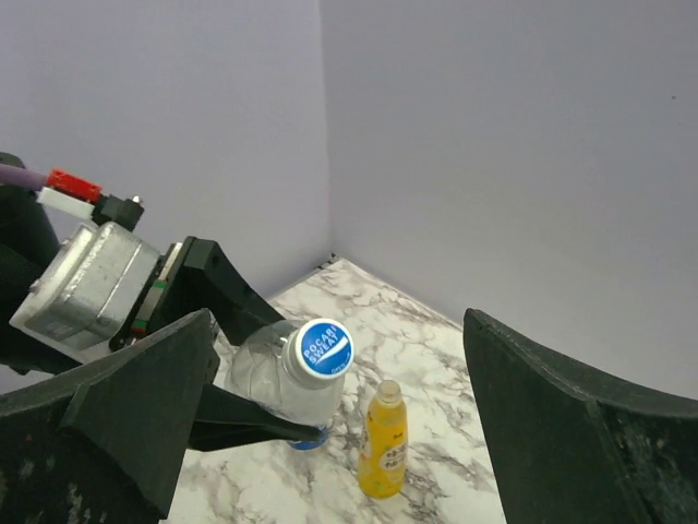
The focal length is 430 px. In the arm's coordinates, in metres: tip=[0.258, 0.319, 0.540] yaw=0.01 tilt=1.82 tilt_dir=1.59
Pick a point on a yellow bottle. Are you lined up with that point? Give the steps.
Yellow bottle: at (384, 442)
Where the gripper would land, going straight down: below the image
Gap right in the image ~ 0.051 m
Gap up in the image ~ 0.187 m
Image right, in the arm's axes = (cos(yaw), sin(yaw)) = (cos(0.01), sin(0.01)) = (1.000, 0.010)
Image up, in the arm's axes = (-sin(yaw), cos(yaw)) = (-0.010, 1.000)
Move = gap right * image right + gap up * image up = 0.051 * (1.000, 0.010) + 0.187 * (-0.010, 1.000) = (0.049, 0.188) m
Target = tip + move = (0.258, 0.319) + (0.049, 0.188) = (0.307, 0.507) m
Length of the move = sqrt(0.049**2 + 0.188**2) = 0.194 m
Lined up (within 0.02 m)? 0.194 >= 0.02, so no
